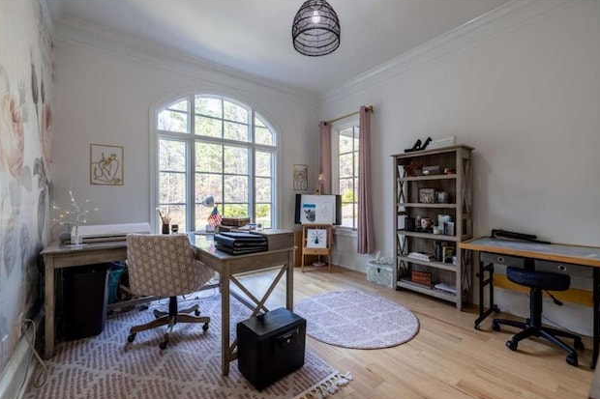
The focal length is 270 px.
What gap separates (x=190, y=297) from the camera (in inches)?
128

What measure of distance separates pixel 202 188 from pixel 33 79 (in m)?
2.03

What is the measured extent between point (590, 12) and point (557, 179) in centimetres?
143

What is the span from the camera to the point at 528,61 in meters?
2.62

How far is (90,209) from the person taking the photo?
3016 millimetres

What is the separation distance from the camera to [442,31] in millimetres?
3052

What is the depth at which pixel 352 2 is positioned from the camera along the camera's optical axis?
8.43 feet

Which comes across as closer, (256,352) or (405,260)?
(256,352)

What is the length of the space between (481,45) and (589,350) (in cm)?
296

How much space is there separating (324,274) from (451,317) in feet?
6.12

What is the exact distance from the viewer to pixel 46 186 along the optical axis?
2.60 m

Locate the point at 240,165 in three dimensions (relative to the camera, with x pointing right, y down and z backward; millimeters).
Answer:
(-920, -525, -4254)

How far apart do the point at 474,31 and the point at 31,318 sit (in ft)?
15.9

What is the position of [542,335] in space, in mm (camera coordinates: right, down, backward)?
(1888, 1062, -2106)

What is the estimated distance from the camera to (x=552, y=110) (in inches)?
98.1

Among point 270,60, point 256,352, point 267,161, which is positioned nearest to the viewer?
point 256,352

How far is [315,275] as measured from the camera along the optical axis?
4.11m

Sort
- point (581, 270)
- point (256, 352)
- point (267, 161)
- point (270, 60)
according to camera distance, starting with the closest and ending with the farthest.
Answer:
point (256, 352) < point (581, 270) < point (270, 60) < point (267, 161)

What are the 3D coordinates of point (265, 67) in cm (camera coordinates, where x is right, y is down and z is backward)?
(-48, -188, -388)

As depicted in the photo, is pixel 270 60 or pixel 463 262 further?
pixel 270 60

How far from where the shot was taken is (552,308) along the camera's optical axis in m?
2.50

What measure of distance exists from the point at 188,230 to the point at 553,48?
4.42 meters

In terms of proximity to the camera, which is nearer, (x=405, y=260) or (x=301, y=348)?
(x=301, y=348)
